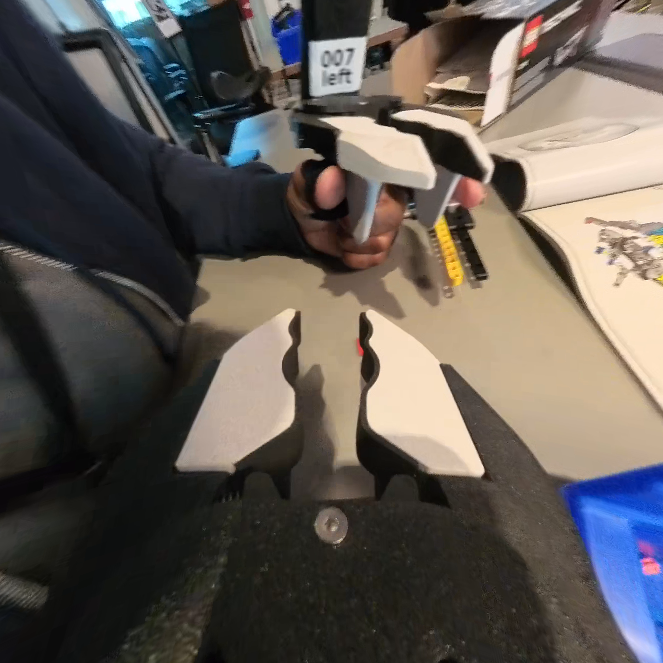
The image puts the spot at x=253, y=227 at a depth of 29.1 cm.
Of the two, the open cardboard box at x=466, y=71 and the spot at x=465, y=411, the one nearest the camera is the spot at x=465, y=411.
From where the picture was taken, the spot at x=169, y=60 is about 344.8 cm away.
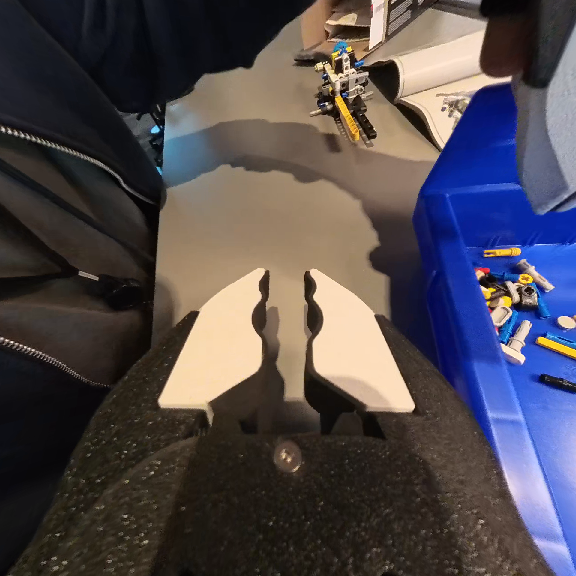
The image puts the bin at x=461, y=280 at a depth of 12.0 cm.
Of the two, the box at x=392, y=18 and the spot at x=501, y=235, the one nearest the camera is the spot at x=501, y=235.
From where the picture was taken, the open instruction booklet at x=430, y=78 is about 29.6 cm away.
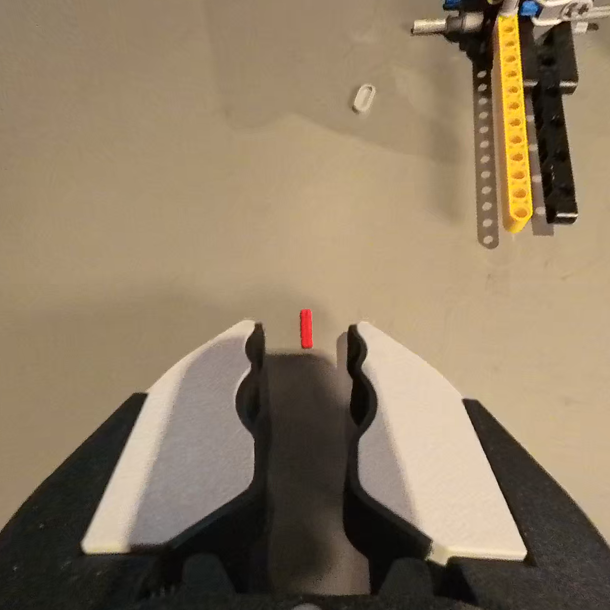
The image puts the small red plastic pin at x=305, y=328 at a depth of 15.6 cm.
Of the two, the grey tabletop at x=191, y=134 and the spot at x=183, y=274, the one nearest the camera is the spot at x=183, y=274.
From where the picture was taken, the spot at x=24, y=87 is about 22.2 cm away.
